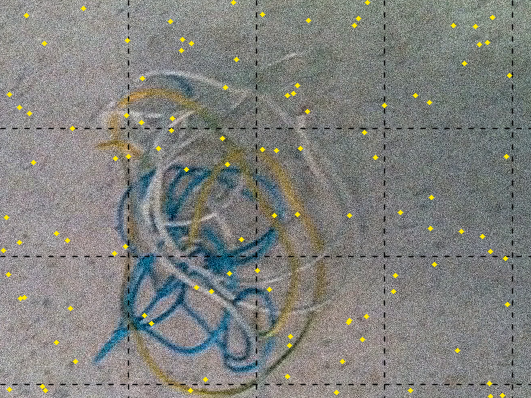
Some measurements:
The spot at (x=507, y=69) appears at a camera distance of 24 centimetres.
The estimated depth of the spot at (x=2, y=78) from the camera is 31 centimetres.
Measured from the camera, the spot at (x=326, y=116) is 25 centimetres away.
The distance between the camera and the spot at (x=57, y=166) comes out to 29 centimetres.
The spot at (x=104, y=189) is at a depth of 28 centimetres.
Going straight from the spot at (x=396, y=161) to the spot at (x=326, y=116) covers 3 centimetres.
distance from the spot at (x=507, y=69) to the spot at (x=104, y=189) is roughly 17 centimetres
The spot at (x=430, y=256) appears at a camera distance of 23 centimetres.
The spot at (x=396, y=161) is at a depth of 24 centimetres.
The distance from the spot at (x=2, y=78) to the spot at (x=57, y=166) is 7 centimetres.
